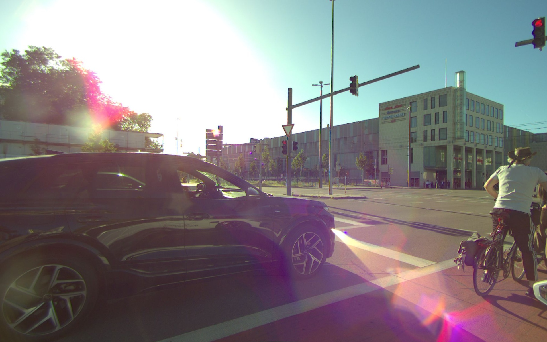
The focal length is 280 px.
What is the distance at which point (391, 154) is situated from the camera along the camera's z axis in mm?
70730

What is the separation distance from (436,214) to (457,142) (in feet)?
206

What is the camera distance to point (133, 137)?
45121mm

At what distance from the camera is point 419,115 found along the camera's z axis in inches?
2566

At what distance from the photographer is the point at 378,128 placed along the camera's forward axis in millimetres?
73885

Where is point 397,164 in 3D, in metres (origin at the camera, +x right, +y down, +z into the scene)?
(30.20, -2.14, 69.43)

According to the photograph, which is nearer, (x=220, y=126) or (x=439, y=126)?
(x=220, y=126)

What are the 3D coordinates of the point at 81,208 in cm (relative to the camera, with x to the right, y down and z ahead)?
(-178, 31, 258)

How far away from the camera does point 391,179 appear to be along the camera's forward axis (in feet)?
232

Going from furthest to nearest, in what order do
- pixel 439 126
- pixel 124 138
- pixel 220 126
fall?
1. pixel 439 126
2. pixel 124 138
3. pixel 220 126

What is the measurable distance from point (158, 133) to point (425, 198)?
147 ft

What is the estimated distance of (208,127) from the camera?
107ft

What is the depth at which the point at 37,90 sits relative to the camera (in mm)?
44726

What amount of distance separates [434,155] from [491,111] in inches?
943

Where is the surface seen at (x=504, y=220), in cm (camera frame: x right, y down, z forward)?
(302, 60, 370)

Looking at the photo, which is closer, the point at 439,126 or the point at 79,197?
the point at 79,197

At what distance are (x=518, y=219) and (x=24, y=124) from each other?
5100cm

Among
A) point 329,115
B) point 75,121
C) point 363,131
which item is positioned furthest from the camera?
point 363,131

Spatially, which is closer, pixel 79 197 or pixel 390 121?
pixel 79 197

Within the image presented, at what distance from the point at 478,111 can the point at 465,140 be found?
980 centimetres

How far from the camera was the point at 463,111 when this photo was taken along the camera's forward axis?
63.7 m

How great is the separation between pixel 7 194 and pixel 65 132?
155 feet

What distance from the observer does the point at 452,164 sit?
2652 inches
